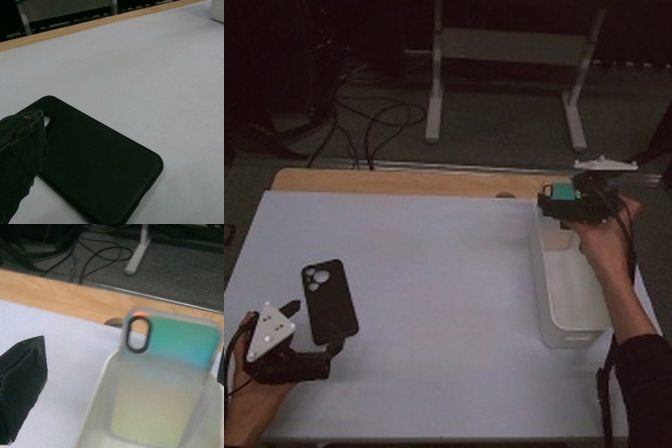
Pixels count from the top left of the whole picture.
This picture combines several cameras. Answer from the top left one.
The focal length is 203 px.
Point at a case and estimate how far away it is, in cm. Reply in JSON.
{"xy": [100, 170], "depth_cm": 16.8}
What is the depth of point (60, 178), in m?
0.163
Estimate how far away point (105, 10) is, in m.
1.775
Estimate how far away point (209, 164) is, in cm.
18.1
